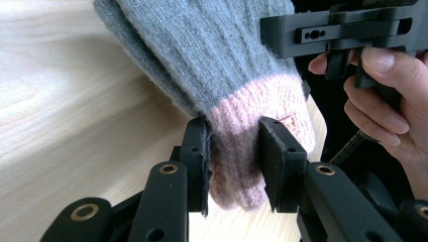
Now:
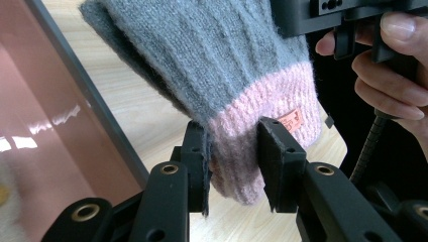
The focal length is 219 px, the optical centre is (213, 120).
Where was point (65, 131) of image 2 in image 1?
out of view
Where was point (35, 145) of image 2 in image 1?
out of view
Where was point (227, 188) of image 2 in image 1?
moved
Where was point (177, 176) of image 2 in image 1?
on the gripper
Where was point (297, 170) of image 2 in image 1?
on the gripper
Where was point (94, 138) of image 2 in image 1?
out of view
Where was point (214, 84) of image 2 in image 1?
moved
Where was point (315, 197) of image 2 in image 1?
on the gripper
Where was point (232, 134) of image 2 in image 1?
moved
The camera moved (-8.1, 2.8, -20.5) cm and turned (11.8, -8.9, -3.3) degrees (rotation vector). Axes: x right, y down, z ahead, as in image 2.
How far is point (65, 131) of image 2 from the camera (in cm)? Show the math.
Match in image 1: out of view, so can't triangulate
Depth ≈ 18.0 cm
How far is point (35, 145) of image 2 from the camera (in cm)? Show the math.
Match in image 1: out of view, so can't triangulate
Depth ≈ 17.4 cm
